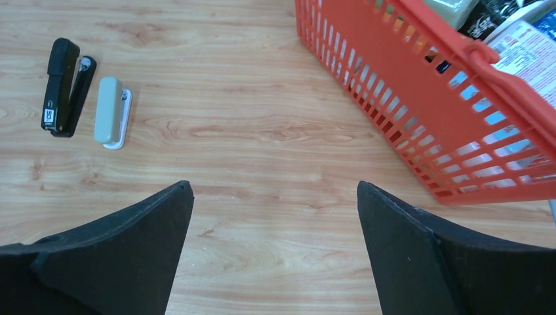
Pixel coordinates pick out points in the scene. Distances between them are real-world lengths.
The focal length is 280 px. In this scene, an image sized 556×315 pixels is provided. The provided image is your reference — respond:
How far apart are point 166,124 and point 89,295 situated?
0.416m

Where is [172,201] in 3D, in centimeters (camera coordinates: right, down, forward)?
(-4.5, 2.0, 12.2)

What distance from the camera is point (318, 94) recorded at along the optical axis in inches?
18.85

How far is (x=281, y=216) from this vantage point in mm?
408

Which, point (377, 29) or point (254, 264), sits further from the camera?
point (254, 264)

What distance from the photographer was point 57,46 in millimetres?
430

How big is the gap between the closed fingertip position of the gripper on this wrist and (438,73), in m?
0.229

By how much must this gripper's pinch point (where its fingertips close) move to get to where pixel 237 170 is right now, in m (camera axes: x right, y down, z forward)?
(-0.051, 0.004, 0.282)

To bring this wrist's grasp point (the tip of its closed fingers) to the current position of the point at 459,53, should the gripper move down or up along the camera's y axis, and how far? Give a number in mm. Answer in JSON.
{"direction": "up", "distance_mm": 100}

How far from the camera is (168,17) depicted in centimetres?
53.2

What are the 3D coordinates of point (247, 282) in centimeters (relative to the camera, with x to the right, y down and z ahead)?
(-3.7, 17.0, 37.8)

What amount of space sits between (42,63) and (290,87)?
44.1cm

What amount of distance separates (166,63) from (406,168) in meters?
0.440

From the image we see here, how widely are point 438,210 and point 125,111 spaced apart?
0.508m

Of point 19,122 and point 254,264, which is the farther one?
point 19,122

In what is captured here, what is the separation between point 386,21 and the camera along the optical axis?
0.949 feet

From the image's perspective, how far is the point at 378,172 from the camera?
43.3 cm

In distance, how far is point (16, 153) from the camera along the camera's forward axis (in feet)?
1.426

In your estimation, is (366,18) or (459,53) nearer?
(459,53)

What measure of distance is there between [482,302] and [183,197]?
119mm

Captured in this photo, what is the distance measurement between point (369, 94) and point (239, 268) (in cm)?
30.5

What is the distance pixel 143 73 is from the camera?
0.488 m

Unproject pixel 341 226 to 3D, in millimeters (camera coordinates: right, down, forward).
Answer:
(95, 101, 405)

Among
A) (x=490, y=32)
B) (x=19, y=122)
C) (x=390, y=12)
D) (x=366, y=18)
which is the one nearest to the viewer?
(x=390, y=12)

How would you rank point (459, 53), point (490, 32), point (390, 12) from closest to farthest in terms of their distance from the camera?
point (459, 53)
point (390, 12)
point (490, 32)

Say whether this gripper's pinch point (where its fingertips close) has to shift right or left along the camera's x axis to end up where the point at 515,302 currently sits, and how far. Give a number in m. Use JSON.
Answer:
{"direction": "right", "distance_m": 0.053}

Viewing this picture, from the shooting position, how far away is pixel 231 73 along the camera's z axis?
491mm
